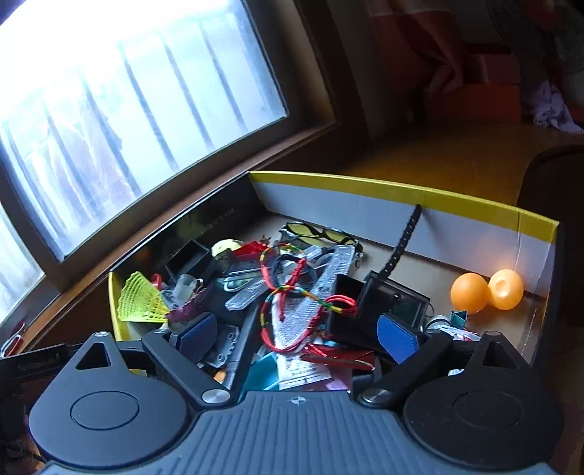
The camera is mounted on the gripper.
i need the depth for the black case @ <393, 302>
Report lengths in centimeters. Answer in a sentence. In camera coordinates, the black case @ <393, 302> has a depth of 22 cm.
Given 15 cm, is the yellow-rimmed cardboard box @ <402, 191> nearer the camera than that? No.
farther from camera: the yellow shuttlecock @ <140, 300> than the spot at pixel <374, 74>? No.
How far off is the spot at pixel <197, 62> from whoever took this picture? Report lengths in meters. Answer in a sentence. In camera coordinates, the spot at pixel <197, 62> has a depth of 0.48 m.
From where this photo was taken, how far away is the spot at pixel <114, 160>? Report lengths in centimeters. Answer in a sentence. In this image, the depth of the spot at pixel <114, 160> is roughly 45 cm.
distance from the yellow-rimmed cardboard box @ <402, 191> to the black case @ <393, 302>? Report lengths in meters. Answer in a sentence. Between the yellow-rimmed cardboard box @ <402, 191> and the black case @ <393, 302>, the distance is 0.12 m.
